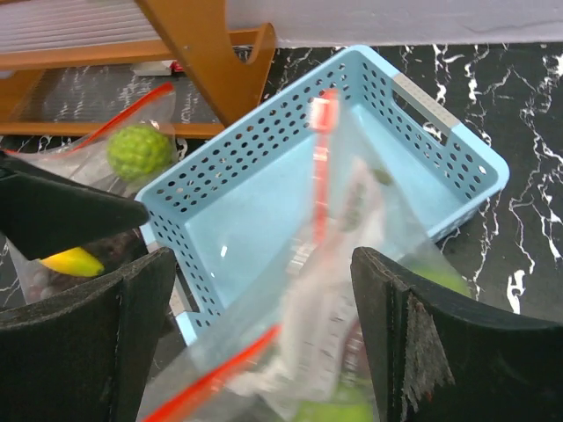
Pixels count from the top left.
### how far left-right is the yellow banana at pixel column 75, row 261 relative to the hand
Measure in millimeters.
214 millimeters left

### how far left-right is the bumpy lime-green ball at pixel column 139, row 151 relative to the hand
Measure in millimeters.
159 millimeters left

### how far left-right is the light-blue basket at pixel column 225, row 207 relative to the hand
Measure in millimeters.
58 millimeters left

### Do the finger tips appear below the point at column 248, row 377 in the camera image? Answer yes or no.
no

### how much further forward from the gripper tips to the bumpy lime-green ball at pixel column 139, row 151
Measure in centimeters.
24.3 centimeters

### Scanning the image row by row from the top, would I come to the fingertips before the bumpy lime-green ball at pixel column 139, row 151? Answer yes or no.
no

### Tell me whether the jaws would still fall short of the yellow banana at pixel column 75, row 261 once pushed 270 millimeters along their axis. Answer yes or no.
no

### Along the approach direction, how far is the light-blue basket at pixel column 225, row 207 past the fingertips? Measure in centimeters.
19.8 centimeters

